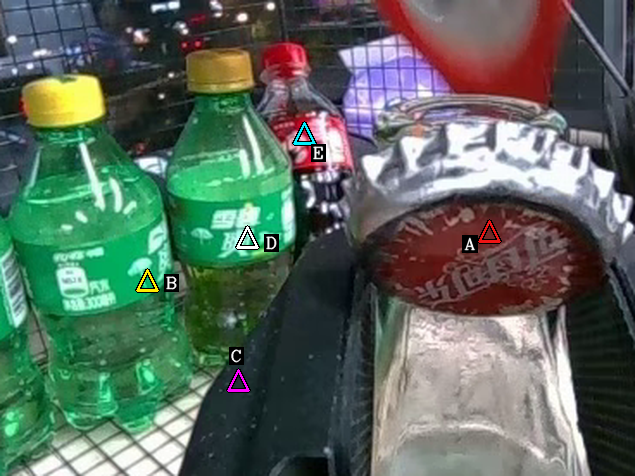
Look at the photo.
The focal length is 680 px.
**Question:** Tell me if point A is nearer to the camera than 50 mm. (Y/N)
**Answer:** N.

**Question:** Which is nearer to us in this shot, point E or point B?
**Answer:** Point B.

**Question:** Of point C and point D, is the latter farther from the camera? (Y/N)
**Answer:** Y.

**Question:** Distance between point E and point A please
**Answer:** 348 mm.

